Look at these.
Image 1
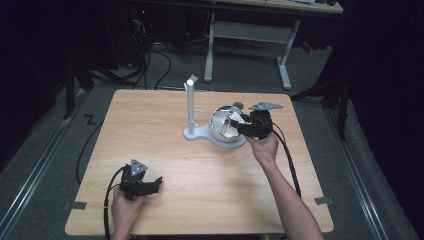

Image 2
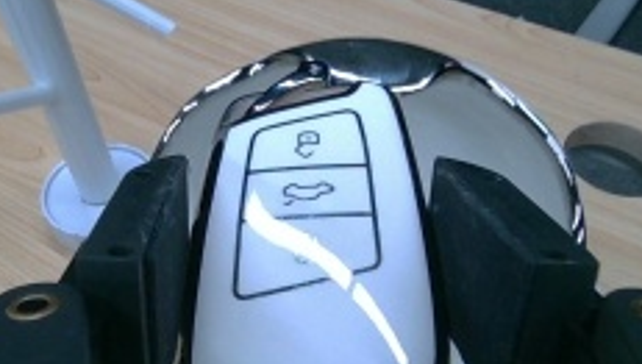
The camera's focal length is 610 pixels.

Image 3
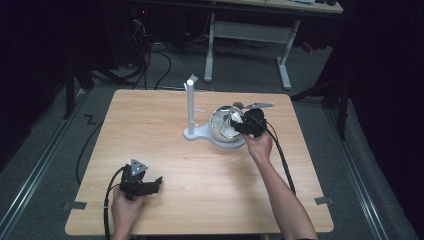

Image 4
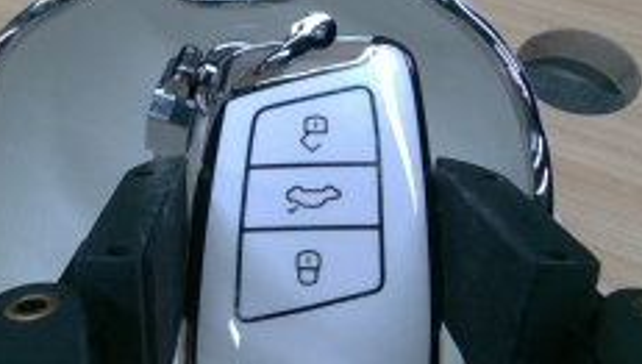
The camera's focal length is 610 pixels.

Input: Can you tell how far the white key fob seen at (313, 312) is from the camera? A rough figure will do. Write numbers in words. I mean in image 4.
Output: Nine centimetres
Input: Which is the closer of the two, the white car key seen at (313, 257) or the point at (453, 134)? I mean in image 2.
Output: The white car key seen at (313, 257)
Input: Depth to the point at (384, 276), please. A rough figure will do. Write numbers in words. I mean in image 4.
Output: Nine centimetres
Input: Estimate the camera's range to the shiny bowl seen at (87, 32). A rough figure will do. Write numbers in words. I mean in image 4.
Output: Fourteen centimetres
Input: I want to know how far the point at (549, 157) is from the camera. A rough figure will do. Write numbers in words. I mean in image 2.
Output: Eighteen centimetres
